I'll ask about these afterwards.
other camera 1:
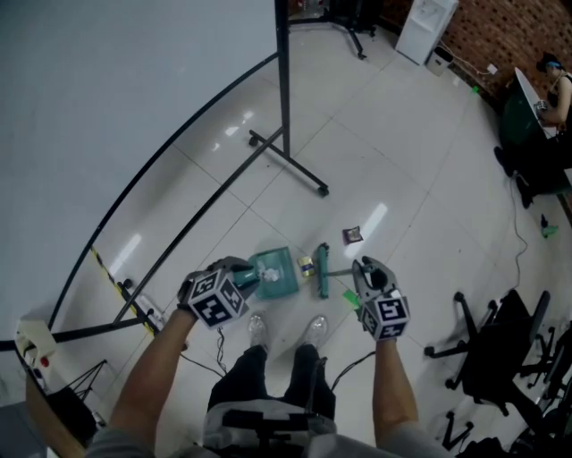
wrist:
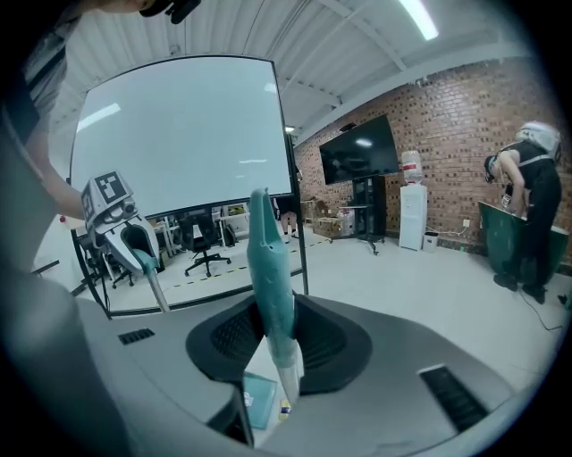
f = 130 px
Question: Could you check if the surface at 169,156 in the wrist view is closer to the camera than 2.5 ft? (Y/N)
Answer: Y.

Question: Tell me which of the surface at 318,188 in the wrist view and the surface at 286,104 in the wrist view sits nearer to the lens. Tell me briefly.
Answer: The surface at 286,104 in the wrist view is closest.

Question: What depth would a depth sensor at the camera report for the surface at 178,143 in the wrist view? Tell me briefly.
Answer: The camera is 1.4 ft from the surface at 178,143 in the wrist view.

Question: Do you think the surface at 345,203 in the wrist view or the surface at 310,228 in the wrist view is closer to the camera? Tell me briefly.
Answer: It's the surface at 345,203 in the wrist view.

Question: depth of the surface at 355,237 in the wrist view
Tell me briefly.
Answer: It's roughly 6.7 ft from the lens.

